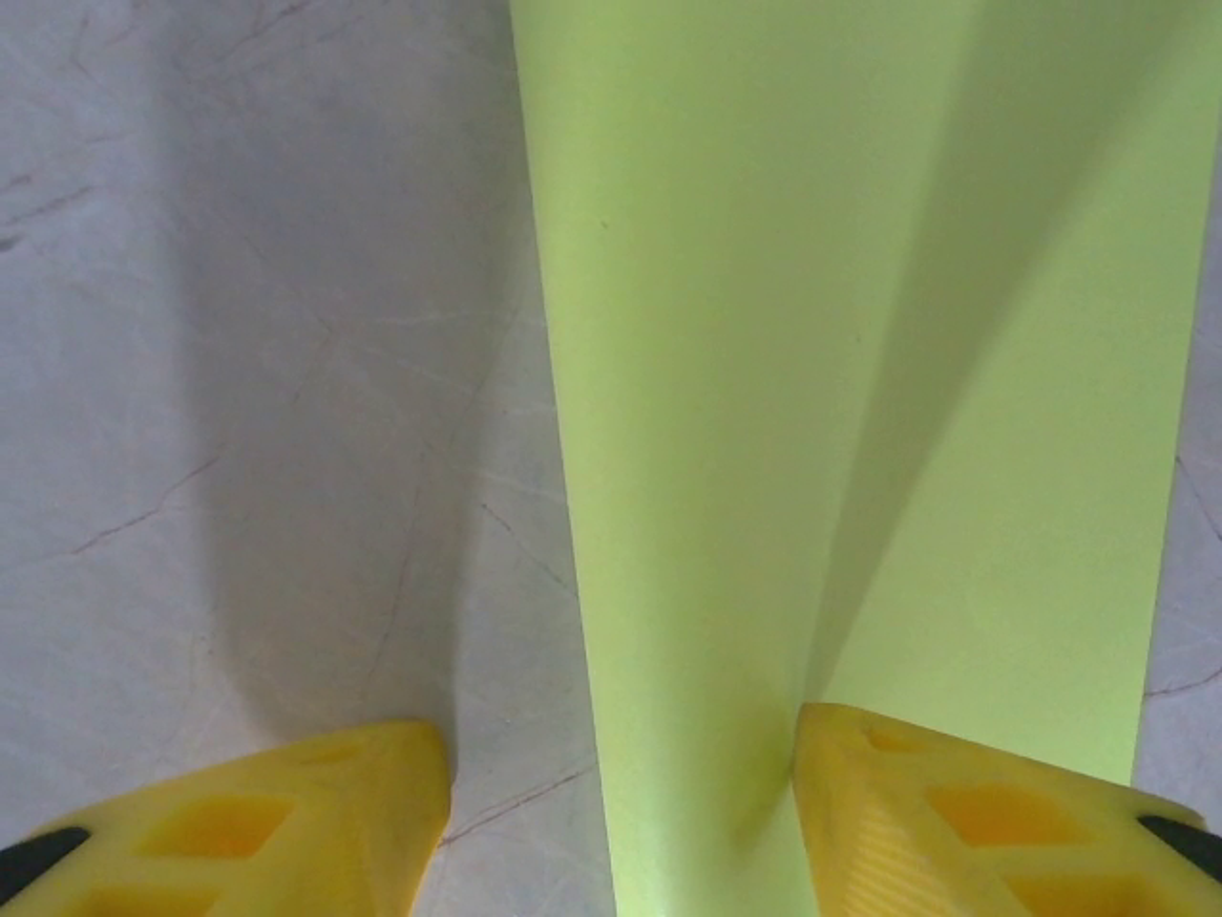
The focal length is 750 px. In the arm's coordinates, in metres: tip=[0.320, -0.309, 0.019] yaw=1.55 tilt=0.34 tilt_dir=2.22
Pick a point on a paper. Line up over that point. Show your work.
Paper: pixel (841, 344)
Where the gripper would land: (605, 743)
Gap right in the image: about 0.028 m
Gap up in the image: about 0.048 m
Image right, in the arm's axes = (cos(yaw), sin(yaw)) = (cos(1.55), sin(1.55)) = (0.021, 1.000)
Image up, in the arm's axes = (-sin(yaw), cos(yaw)) = (-1.000, 0.021)
Move = gap right * image right + gap up * image up = 0.028 * (0.021, 1.000) + 0.048 * (-1.000, 0.021) = (-0.047, 0.029) m
New position = tip + move = (0.320, -0.309) + (-0.047, 0.029) = (0.273, -0.280) m
Length of the move = sqrt((-0.047)^2 + 0.029^2) = 0.055 m
Lined up before moving (within 0.02 m)? 0.055 >= 0.02, so no
